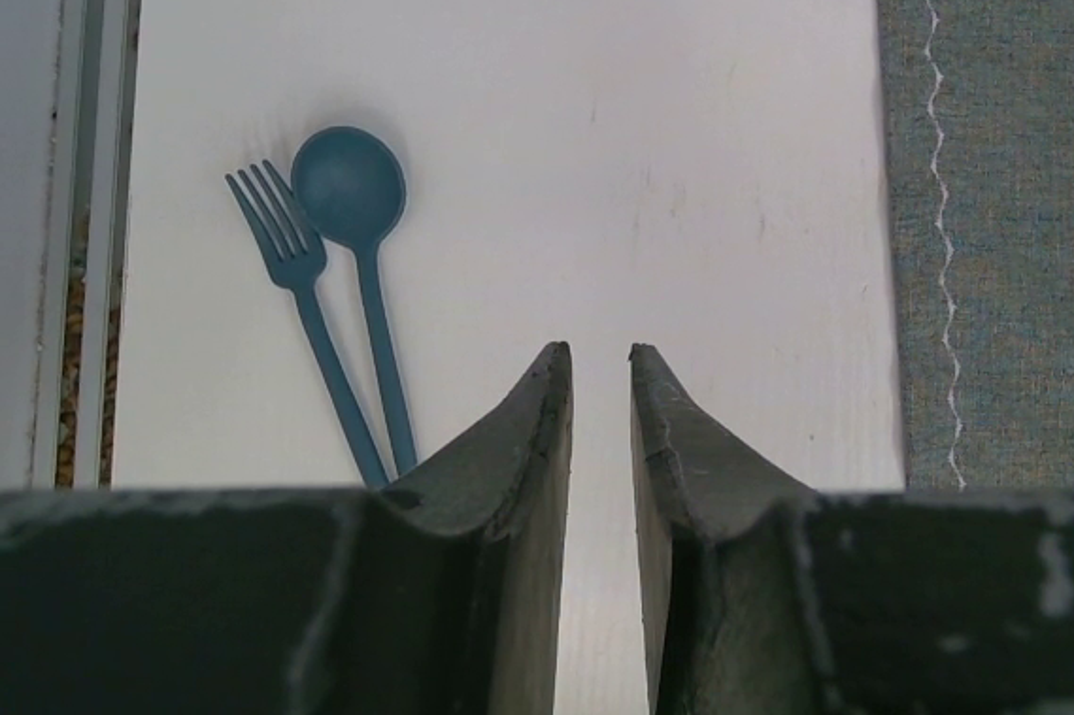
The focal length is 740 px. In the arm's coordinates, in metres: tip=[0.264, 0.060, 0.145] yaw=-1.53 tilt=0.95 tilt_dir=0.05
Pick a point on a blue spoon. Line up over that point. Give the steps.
Blue spoon: at (350, 185)
Going straight down, the gripper lands at: (608, 344)
Offset right in the picture ≈ -0.095 m
Offset up in the picture ≈ 0.060 m
Picture right, in the arm's axes = (cos(yaw), sin(yaw)) = (cos(-1.53), sin(-1.53)) = (0.041, -0.999)
Picture up, in the arm's axes = (-sin(yaw), cos(yaw)) = (0.999, 0.041)
Move = offset right × picture right + offset up × picture up = -0.095 × (0.041, -0.999) + 0.060 × (0.999, 0.041) = (0.056, 0.097) m
New position = tip + move = (0.264, 0.060) + (0.056, 0.097) = (0.320, 0.157) m
Distance to move = √(0.056² + 0.097²) = 0.112 m
Lined up to begin with (within 0.02 m)? 0.112 ≥ 0.02, so no
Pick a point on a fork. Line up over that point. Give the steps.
Fork: at (291, 249)
Going straight down, the gripper lands at: (608, 344)
Offset right in the picture ≈ -0.122 m
Offset up in the picture ≈ 0.038 m
Picture right, in the arm's axes = (cos(yaw), sin(yaw)) = (cos(-1.53), sin(-1.53)) = (0.041, -0.999)
Picture up, in the arm's axes = (-sin(yaw), cos(yaw)) = (0.999, 0.041)
Move = offset right × picture right + offset up × picture up = -0.122 × (0.041, -0.999) + 0.038 × (0.999, 0.041) = (0.033, 0.123) m
New position = tip + move = (0.264, 0.060) + (0.033, 0.123) = (0.297, 0.183) m
Distance to move = √(0.033² + 0.123²) = 0.127 m
Lined up to begin with (within 0.02 m)? 0.127 ≥ 0.02, so no
